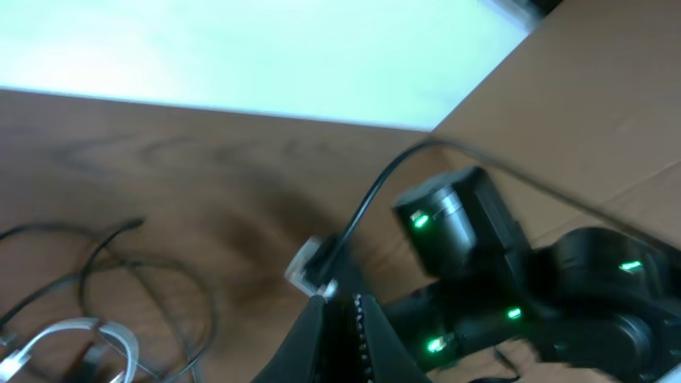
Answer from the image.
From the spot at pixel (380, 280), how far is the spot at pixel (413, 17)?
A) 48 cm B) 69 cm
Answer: A
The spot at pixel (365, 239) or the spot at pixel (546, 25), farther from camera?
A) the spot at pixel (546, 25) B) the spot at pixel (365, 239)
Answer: A
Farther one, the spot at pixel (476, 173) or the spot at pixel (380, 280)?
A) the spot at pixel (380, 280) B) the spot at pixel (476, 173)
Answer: A
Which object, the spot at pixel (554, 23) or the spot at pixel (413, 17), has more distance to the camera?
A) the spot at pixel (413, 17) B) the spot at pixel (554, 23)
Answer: B
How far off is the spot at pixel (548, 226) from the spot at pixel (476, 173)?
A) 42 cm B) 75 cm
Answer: B
